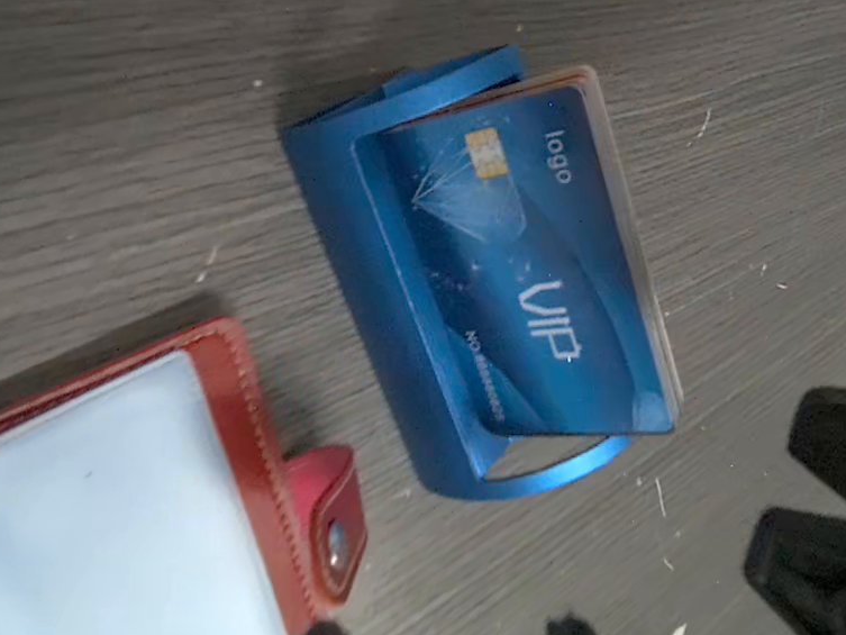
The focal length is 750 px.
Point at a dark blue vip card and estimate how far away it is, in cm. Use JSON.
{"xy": [501, 172], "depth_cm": 17.9}
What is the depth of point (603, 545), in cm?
27.0
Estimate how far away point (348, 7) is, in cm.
20.0
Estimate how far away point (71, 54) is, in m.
0.158
